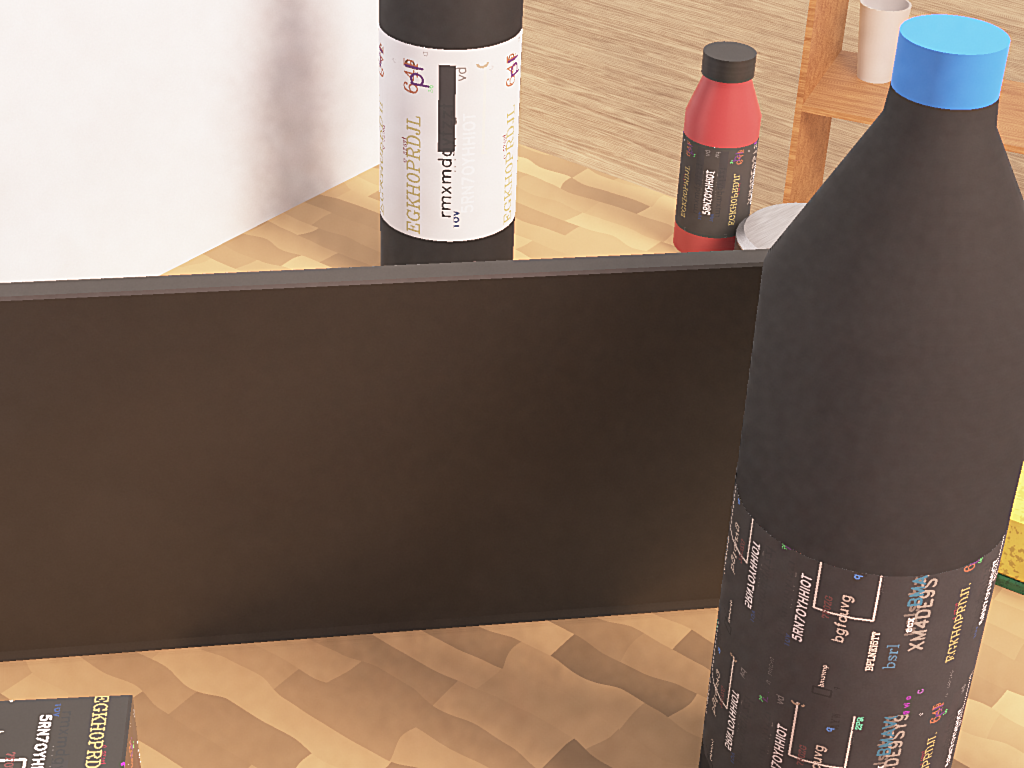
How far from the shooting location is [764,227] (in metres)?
0.975

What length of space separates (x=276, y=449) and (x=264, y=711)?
0.412 ft

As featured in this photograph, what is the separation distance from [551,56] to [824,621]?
2710 millimetres

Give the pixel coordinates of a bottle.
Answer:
(718, 150)

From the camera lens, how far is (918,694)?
55.2cm

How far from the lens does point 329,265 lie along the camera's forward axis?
39.07 inches

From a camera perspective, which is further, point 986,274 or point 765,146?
point 765,146

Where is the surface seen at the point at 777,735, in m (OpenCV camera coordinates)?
(0.088, 0.116, 0.570)

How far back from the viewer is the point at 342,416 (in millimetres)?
610

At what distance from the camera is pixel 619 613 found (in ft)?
2.421

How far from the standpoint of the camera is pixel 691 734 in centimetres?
68.2

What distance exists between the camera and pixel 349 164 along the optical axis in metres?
1.082

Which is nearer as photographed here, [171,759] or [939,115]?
[939,115]

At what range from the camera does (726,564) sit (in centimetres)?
57.6

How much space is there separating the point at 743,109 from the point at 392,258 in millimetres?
214

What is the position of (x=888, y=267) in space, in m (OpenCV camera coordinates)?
(0.105, -0.033, 0.481)

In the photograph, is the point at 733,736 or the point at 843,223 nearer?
the point at 843,223

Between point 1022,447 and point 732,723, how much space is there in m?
0.142
